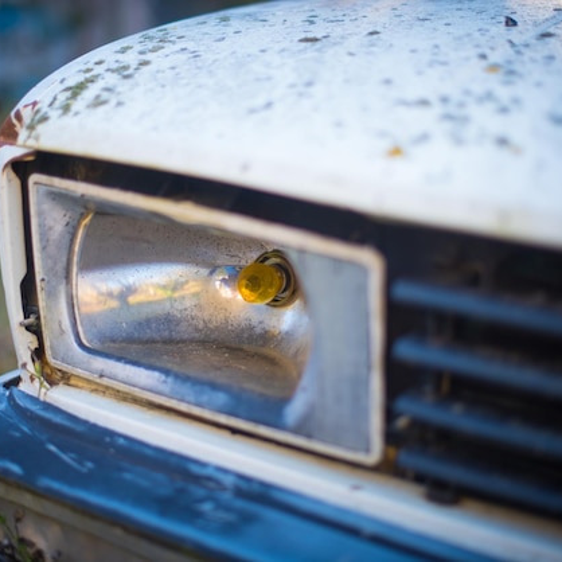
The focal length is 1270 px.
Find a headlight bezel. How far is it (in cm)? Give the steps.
Location: (218, 221)
Opposite edges: (30, 234), (382, 379)
Size in pixels = √((382 - 30)² + (379 - 234)²) = 381 px
Physical size ≈ 23.9 cm
Distance = focal length × physical size / size in pixels = 1270 × 23.9 / 381 = 79.7 cm
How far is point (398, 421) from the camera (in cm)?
73.3
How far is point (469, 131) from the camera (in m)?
0.70
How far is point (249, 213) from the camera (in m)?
0.75
